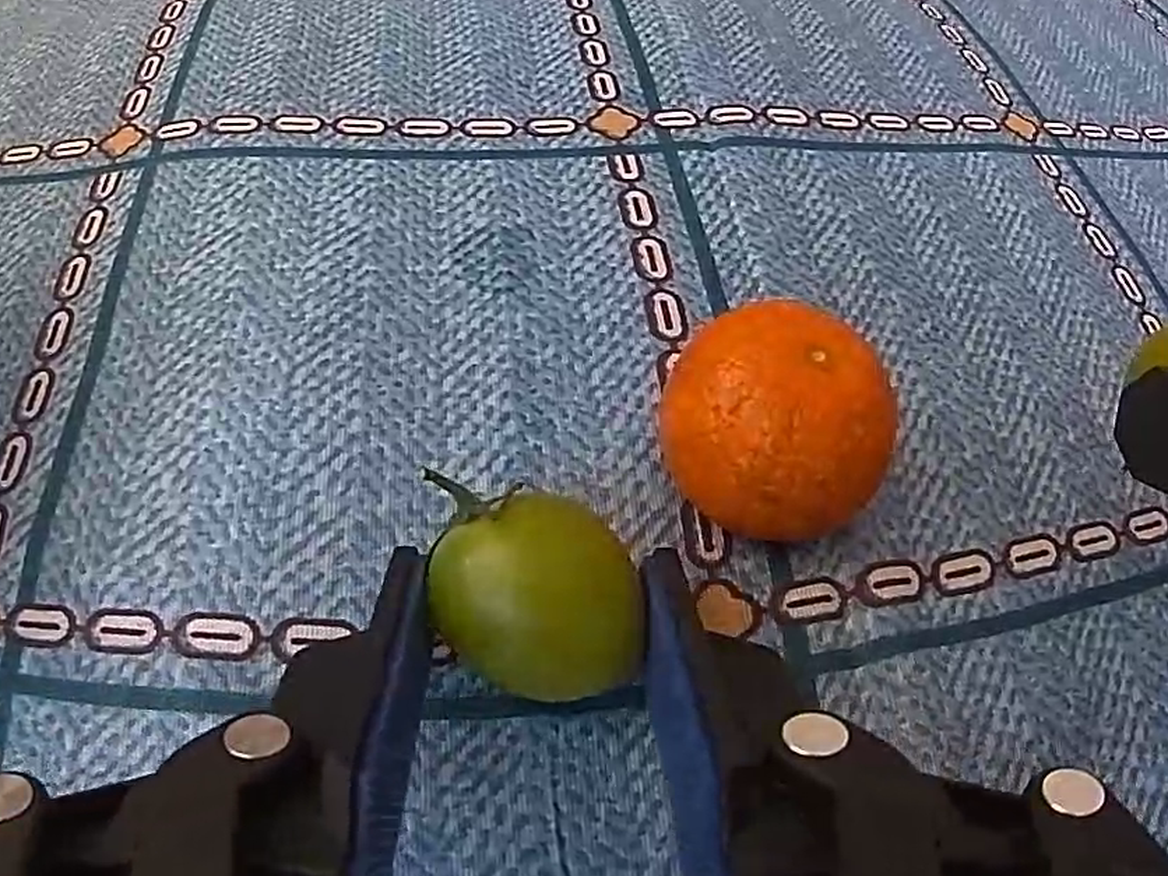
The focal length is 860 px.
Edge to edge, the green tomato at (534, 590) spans 0.03 m.
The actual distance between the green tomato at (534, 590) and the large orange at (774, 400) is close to 0.05 m.
